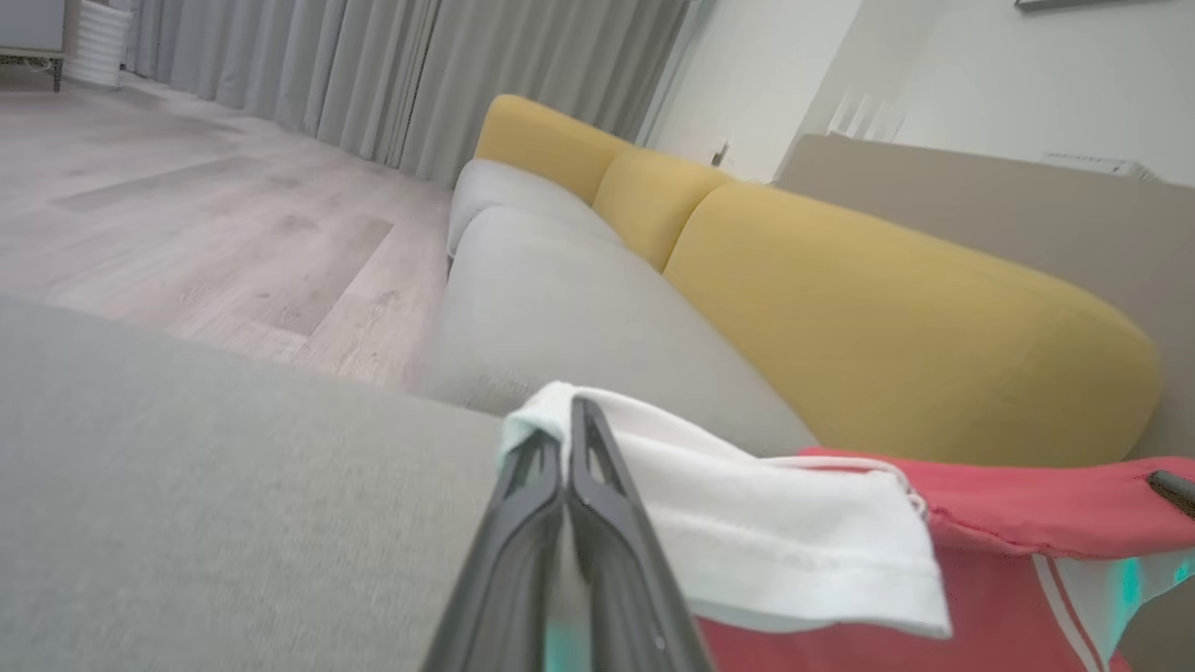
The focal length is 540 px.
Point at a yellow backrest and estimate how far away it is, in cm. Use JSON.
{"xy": [942, 357], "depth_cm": 70.3}
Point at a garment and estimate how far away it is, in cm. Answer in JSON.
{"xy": [1045, 533], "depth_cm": 19.3}
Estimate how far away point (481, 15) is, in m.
3.058
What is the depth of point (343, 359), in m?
1.130
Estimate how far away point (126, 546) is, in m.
0.213
